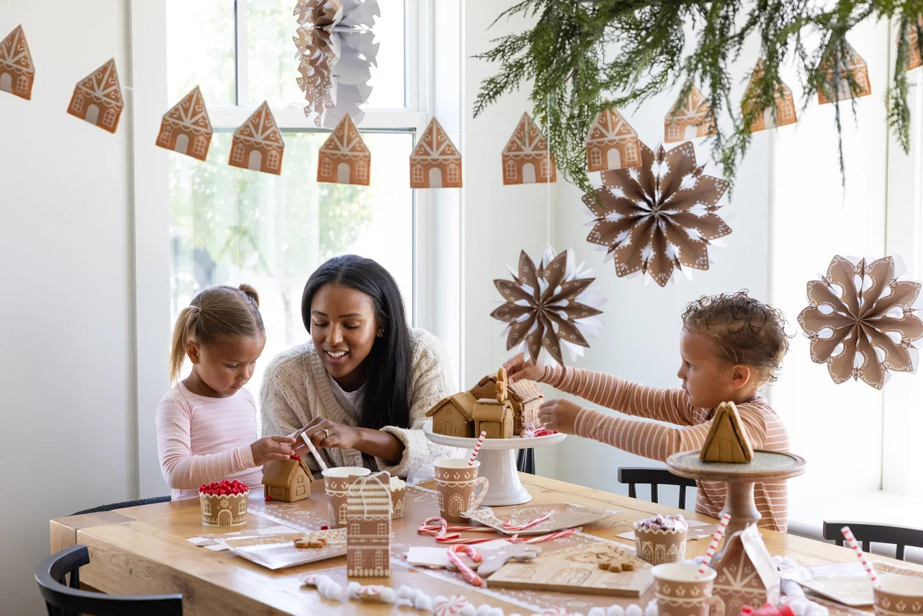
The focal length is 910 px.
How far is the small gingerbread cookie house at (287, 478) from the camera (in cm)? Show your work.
Endpoints: (261, 479), (313, 479)
True size ≈ 11.0 cm
Size in pixels = 313 - 261 = 52 px
Distance from the camera = focal length · true size / size in pixels = 910 · 11.0 / 52 = 192.5 cm
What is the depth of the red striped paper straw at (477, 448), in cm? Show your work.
Endpoints: (484, 431), (471, 465)
True size ≈ 7.1 cm
Size in pixels = √((484 - 471)² + (465 - 431)²) = 36 px
Distance from the camera = focal length · true size / size in pixels = 910 · 7.1 / 36 = 179.5 cm
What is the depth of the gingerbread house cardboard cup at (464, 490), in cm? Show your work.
Endpoints: (458, 458), (458, 523)
True size ≈ 12.2 cm
Size in pixels = 523 - 458 = 65 px
Distance from the camera = focal length · true size / size in pixels = 910 · 12.2 / 65 = 170.8 cm
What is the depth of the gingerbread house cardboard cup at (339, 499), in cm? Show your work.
Endpoints: (344, 466), (344, 526)
True size ≈ 11.0 cm
Size in pixels = 526 - 466 = 60 px
Distance from the camera = focal length · true size / size in pixels = 910 · 11.0 / 60 = 166.8 cm
